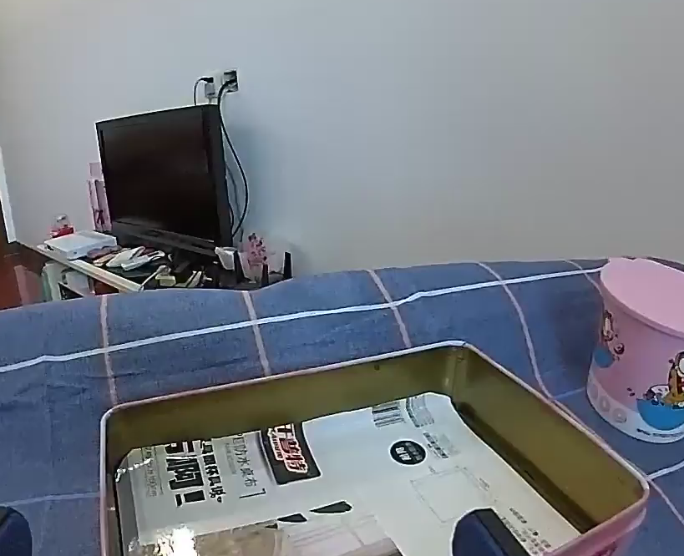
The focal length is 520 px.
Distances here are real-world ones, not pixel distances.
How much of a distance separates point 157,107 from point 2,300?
176.8 cm

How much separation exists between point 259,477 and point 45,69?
3.135 m

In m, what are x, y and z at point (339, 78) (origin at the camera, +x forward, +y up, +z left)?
(1.303, 0.532, -0.012)

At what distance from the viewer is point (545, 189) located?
102.6 centimetres

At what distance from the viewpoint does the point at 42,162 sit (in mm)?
2840

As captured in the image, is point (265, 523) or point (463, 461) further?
point (463, 461)

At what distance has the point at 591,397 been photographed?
0.310 metres

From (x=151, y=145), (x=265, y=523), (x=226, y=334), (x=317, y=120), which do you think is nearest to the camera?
(x=265, y=523)

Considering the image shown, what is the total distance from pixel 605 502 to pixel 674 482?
0.286ft

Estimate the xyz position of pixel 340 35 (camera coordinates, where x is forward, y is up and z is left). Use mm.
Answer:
(1260, 645, -22)

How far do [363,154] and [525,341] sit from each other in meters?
1.044

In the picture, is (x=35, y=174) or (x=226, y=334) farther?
(x=35, y=174)

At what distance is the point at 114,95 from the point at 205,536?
7.507ft

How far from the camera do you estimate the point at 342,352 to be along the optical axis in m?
0.305

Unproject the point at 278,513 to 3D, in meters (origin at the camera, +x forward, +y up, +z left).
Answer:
(0.216, -0.108, 0.027)

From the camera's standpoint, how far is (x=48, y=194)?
2.859 meters

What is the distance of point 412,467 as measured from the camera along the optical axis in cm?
25.1

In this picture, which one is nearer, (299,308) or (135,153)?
(299,308)

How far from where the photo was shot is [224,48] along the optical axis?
1544mm

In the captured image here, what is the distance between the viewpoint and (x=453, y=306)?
1.109 feet

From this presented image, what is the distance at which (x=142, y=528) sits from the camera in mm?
198

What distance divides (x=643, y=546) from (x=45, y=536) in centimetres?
28.7

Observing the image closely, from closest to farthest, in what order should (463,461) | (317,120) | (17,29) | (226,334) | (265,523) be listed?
(265,523)
(463,461)
(226,334)
(317,120)
(17,29)
